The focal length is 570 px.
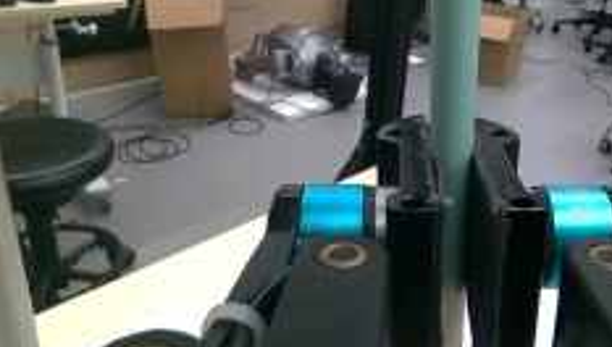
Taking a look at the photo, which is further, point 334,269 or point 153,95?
point 153,95

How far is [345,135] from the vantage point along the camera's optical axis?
234.6 centimetres

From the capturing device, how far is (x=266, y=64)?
2.71m

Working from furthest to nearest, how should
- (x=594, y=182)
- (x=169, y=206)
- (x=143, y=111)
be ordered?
(x=143, y=111), (x=594, y=182), (x=169, y=206)

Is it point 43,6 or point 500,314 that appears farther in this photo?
point 43,6

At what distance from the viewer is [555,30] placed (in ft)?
13.54

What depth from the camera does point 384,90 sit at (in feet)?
5.07

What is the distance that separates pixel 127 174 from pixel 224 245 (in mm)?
1503

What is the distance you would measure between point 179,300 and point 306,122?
1.94 meters

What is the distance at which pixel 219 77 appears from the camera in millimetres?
2383

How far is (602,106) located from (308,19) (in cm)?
167.2

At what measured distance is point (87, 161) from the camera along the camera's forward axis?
3.949 ft

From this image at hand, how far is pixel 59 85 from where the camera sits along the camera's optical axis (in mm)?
1949

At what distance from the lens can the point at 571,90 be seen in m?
2.95

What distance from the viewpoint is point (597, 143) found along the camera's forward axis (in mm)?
2358

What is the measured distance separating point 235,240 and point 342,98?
1991mm

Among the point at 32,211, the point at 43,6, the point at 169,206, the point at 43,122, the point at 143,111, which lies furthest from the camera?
the point at 143,111

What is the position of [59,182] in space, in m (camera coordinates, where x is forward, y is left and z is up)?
(1.163, 0.463, -0.015)

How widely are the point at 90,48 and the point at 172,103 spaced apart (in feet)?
1.62

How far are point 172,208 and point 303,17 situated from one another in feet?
5.64

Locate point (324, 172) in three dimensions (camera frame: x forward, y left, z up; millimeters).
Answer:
(2060, -73, 7)

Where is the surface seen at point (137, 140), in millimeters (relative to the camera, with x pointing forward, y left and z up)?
(2245, 619, 128)
